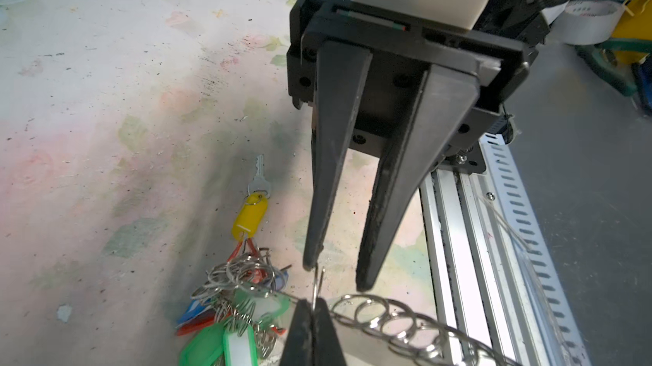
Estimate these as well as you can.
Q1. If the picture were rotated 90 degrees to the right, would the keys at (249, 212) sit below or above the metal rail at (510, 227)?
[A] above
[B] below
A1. [A]

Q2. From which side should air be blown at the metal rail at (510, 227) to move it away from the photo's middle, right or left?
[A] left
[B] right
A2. [A]

